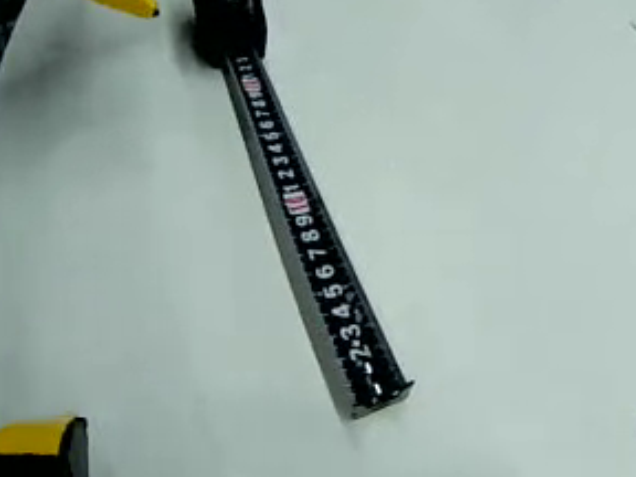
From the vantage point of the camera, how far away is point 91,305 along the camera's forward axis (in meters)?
0.211

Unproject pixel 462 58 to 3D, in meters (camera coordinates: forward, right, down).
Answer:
(0.305, 0.102, -0.128)

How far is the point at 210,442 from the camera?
0.177 m

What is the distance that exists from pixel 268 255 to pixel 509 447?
14.0cm

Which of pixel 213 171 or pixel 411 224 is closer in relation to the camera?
pixel 411 224

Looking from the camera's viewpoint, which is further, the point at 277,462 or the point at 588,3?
the point at 588,3

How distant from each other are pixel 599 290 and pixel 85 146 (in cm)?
30.9

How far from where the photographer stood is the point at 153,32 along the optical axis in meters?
0.340

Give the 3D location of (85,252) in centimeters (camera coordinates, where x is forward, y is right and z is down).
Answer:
(22.8, -12.4, 0.9)

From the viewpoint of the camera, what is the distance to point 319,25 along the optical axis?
0.330 meters

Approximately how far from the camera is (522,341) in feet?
0.637

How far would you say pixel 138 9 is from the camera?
0.696 ft

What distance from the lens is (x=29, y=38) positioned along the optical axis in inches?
14.17

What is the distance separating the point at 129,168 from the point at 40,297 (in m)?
0.091

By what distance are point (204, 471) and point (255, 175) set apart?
0.151 m

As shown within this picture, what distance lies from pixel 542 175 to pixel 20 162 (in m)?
0.330

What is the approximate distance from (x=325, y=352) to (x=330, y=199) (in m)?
0.082

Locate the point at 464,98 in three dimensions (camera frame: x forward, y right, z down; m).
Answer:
(0.281, 0.094, -0.090)

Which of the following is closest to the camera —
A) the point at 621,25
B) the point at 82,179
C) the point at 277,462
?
the point at 277,462

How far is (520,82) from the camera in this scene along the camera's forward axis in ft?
0.952

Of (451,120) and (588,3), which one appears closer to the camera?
(451,120)

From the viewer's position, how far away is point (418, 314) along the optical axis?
0.671 ft

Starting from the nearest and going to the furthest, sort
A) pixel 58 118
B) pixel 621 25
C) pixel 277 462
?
pixel 277 462 → pixel 58 118 → pixel 621 25
